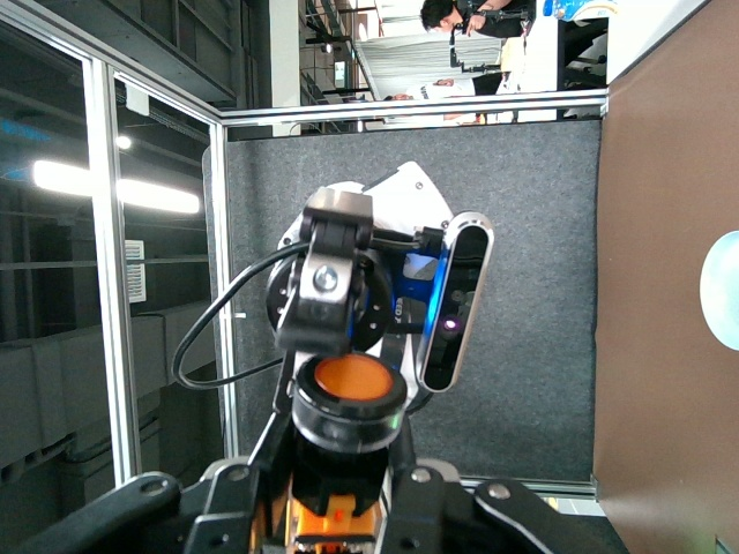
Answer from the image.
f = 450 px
Check if the orange switch at (x=346, y=392) is closer to camera than the spot at pixel (x=218, y=509).
Answer:
no
Which is the closer of the two, the spot at pixel (x=243, y=412) or the spot at pixel (x=710, y=269)?
Answer:
the spot at pixel (x=710, y=269)
distance camera the spot at pixel (x=672, y=128)
Answer:
about 0.906 m
the depth at the spot at pixel (x=144, y=533)?
Answer:
about 0.100 m
Does the spot at pixel (x=551, y=533) or the spot at pixel (x=393, y=337) sit farther from the camera?
Answer:
the spot at pixel (x=393, y=337)
